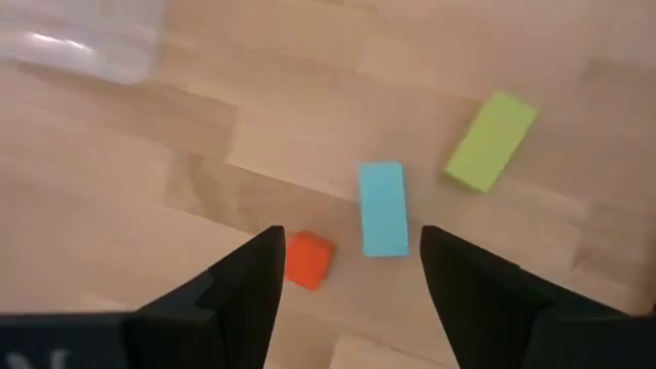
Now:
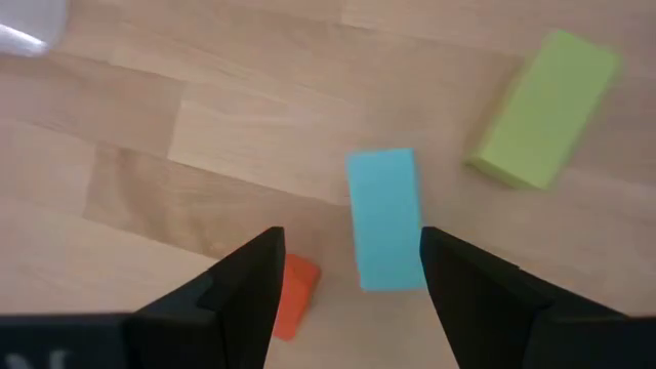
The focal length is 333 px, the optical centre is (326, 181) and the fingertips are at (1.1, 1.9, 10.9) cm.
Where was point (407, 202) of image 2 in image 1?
[398, 201]
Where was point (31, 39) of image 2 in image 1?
[131, 73]
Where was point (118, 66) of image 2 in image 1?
[192, 93]
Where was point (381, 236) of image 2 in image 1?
[380, 221]
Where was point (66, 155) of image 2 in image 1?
[149, 157]
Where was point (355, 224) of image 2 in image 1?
[362, 215]
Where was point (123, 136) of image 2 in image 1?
[193, 145]
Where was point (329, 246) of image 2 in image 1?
[342, 229]
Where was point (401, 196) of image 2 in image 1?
[393, 195]
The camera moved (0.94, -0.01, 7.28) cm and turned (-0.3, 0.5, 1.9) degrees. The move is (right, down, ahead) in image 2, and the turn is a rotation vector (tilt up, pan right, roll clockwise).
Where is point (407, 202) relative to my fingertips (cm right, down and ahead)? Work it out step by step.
Match in image 1: (398, 201)
Lens distortion: small, but the parallax is too slight for a reliable depth
Depth ≈ 14.0 cm
Right of the camera = (x - centre x) × depth / focal length = (407 - 326) × 14.0 / 333 = 3.4 cm
Down from the camera = (y - centre y) × depth / focal length = (202 - 181) × 14.0 / 333 = 0.9 cm
From the fingertips = (right, down, depth) - fingertips = (3.4, 0.9, 14.0) - (1.1, 1.9, 10.9) = (2.3, -1.0, 3.1) cm
Between the fingers? no
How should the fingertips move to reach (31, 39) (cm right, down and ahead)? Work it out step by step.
Match in image 1: (131, 73)
Lens distortion: small
With the camera's turn undone = (131, 73) rotated by (0.3, -0.5, -1.9) degrees = (123, 77)
Parallax in x = 123 - 31 = 92 px
Pixels from centre = 123 - 326 = -203 px
Depth = (focal length × move right - pixels from centre × move ahead) / parallax = (333 × 0.94 - (-203) × 7.28) / 92 = (313.02 - (-1477.84)) / 92 = 1790.86 / 92 = 19.5 cm
Right of the camera ≈ -17.5 cm
Down from the camera ≈ -8.4 cm
From the fingertips = (right, down, depth) - fingertips = (-17.5, -8.4, 19.5) - (1.1, 1.9, 10.9) = (-18.6, -10.3, 8.6) cm
Between the fingers? no
